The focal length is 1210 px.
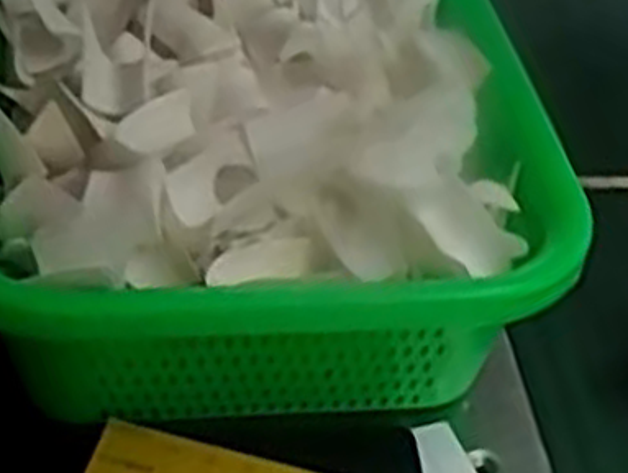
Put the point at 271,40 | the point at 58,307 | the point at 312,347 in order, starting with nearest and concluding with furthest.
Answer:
1. the point at 58,307
2. the point at 312,347
3. the point at 271,40

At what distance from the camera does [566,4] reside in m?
1.09

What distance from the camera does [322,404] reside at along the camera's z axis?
1.886ft

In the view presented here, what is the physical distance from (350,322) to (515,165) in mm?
143

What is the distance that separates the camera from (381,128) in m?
0.59

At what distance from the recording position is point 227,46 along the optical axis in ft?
2.03

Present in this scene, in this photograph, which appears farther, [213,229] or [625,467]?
[625,467]

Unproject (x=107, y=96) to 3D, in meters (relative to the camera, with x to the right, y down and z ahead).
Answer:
(-0.103, -0.070, 0.607)

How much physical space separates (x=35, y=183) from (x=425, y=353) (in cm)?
19.2

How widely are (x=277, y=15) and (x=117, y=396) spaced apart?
216 mm

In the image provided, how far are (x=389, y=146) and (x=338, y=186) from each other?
0.03m

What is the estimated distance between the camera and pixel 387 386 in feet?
1.88

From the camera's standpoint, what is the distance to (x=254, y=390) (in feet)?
1.82

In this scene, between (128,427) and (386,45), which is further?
(386,45)

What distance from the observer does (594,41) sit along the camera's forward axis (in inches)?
43.96

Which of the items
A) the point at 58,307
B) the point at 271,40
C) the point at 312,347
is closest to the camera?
the point at 58,307

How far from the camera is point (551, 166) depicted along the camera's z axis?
0.56m

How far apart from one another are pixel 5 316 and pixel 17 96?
0.16 m

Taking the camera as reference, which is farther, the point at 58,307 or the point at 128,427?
the point at 128,427

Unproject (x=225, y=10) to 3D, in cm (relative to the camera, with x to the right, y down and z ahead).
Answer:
(-4.6, -11.7, 63.6)

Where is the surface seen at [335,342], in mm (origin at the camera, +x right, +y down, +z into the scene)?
(9, 46, 527)

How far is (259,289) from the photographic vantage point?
0.49 metres

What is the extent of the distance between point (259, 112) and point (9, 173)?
0.401 feet
